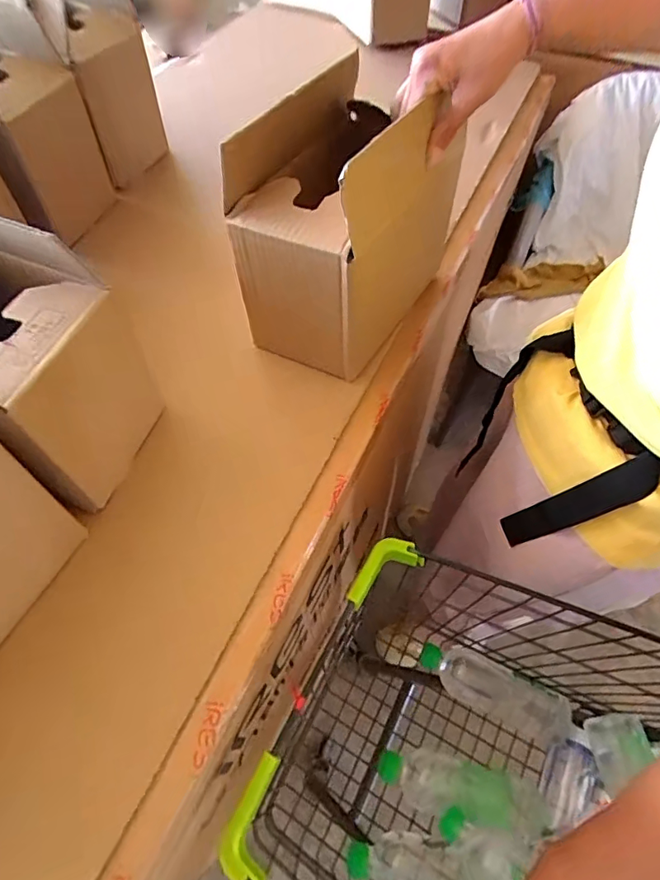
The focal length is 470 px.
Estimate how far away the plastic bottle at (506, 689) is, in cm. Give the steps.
Edges: (421, 653), (572, 733)
True span ≈ 23.5 cm
Span in the image = sqrt((572 - 421)^2 + (733 - 653)^2) = 171 px
Distance from the camera = focal length * true span / span in the image = 470 * 23.5 / 171 = 64.6 cm
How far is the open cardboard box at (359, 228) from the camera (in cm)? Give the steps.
Edges: (351, 53), (351, 381)
True span ≈ 35.1 cm
Span in the image = 381 - 53 = 328 px
Distance from the camera = focal length * true span / span in the image = 470 * 35.1 / 328 = 50.3 cm
